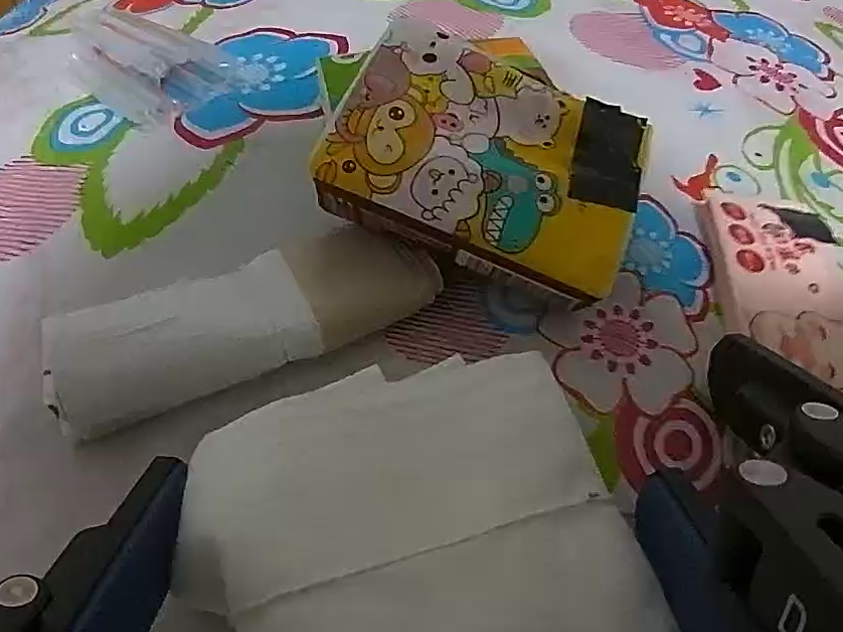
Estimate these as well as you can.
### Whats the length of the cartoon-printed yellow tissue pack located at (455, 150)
74 mm

